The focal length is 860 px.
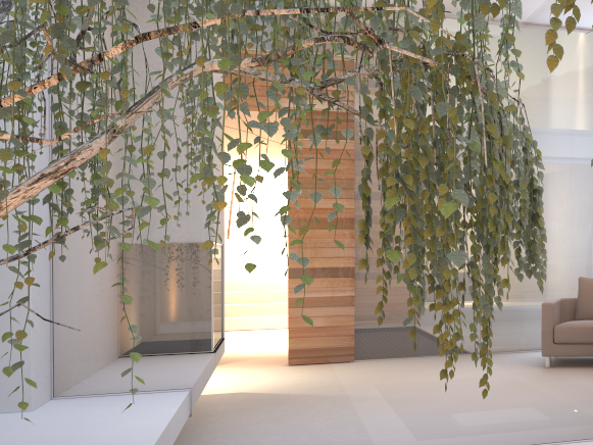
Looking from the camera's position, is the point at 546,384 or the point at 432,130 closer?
the point at 432,130

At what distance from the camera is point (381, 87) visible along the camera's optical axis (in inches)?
87.1

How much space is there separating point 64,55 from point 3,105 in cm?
33

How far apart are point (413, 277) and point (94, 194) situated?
1.24 metres

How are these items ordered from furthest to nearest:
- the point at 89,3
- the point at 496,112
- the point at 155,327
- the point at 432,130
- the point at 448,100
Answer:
the point at 155,327 → the point at 432,130 → the point at 496,112 → the point at 448,100 → the point at 89,3

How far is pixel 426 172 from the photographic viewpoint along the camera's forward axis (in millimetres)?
1598

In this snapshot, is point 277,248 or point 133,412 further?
point 277,248

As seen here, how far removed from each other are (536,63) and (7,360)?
2465mm

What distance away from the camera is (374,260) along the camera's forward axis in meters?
4.05

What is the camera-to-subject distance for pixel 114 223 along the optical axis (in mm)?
4035

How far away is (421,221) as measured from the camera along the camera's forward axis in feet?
7.29

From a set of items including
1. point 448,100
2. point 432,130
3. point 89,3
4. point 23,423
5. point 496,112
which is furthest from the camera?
point 23,423

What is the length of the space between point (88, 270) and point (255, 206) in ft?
2.22

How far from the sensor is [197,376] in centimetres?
402

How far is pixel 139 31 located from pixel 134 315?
1.54m

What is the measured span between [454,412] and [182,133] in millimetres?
1708

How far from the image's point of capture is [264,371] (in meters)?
4.02

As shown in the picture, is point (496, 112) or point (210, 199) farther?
point (210, 199)

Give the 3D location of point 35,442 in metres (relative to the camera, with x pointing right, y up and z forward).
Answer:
(-0.74, -0.68, 3.06)

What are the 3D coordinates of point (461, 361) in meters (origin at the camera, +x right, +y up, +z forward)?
(0.73, -0.65, 4.04)

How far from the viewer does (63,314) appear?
4.02 meters

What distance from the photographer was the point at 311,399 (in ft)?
13.2

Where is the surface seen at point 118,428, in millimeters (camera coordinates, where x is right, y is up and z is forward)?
(-541, -683, 3210)
